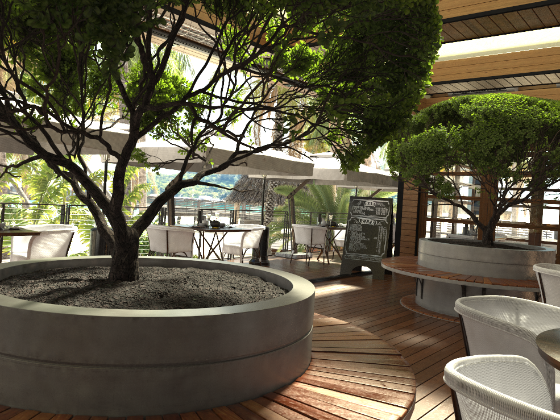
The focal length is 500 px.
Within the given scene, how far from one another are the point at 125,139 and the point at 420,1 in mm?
4318

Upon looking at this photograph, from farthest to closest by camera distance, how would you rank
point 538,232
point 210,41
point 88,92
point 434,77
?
1. point 538,232
2. point 434,77
3. point 210,41
4. point 88,92

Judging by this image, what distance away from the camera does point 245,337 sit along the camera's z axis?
1837 mm

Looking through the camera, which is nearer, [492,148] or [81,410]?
[81,410]

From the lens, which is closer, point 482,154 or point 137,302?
point 137,302

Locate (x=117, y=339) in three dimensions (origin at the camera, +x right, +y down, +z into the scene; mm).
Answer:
(-530, 422, 1657)

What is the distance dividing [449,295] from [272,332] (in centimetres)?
452

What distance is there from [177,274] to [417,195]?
8023mm

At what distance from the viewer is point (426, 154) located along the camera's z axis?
5499 millimetres

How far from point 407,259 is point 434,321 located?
5.03ft

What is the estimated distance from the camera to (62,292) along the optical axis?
6.73ft

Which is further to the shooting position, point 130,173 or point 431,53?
point 130,173

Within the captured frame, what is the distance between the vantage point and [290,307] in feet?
6.64

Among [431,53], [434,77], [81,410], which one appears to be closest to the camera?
[81,410]

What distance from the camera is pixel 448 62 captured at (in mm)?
6823

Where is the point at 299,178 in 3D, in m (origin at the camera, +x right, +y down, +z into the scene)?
(0.38, -0.61, 9.60)

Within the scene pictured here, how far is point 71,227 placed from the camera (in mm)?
6096

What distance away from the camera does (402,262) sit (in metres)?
6.67

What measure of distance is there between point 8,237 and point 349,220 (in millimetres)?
8030

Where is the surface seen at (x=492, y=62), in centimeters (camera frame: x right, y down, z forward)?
(274, -190, 646)

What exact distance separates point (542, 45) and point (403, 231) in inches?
161

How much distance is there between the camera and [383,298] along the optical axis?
22.6ft

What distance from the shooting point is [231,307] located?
1887mm
